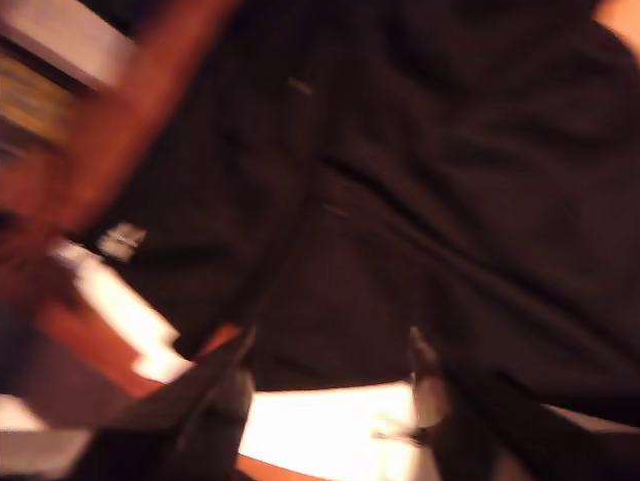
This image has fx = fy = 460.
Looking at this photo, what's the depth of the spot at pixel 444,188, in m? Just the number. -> 0.325
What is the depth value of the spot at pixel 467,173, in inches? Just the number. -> 12.5
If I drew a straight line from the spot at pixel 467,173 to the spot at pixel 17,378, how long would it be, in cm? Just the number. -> 59.1
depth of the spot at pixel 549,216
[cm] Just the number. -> 27.9
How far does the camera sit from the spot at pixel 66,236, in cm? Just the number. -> 66.1
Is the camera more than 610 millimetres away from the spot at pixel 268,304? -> nope
